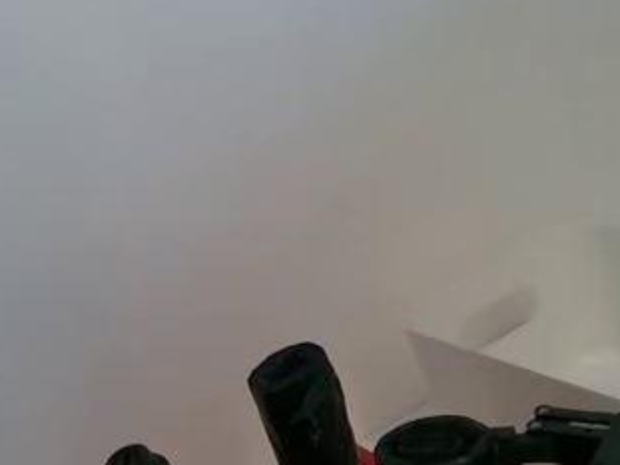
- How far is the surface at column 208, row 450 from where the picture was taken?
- 55.2 centimetres
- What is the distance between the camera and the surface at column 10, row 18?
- 45.7 centimetres
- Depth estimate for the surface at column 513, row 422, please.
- 46.1 centimetres
